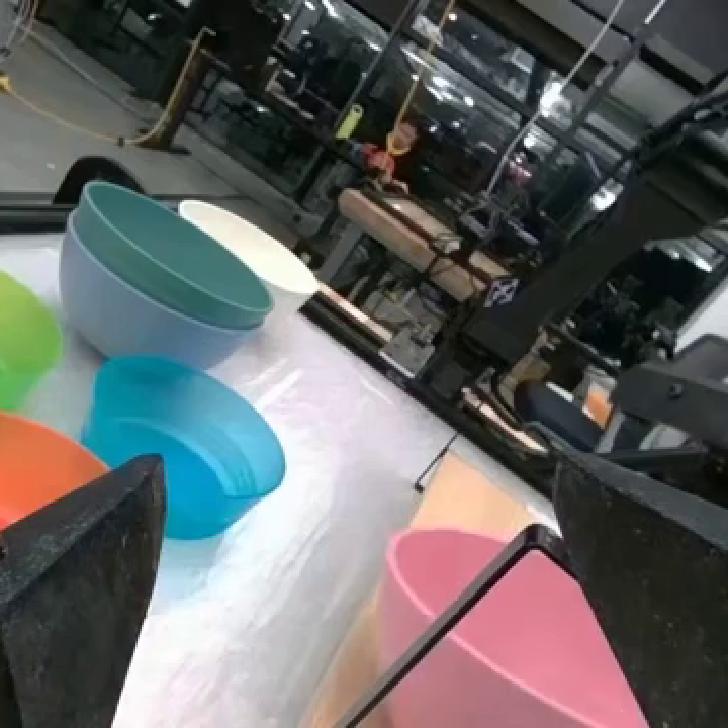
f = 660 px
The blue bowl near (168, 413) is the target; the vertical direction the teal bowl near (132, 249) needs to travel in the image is down.
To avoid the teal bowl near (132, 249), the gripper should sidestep right.
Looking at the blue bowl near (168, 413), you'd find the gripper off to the right in this shot.
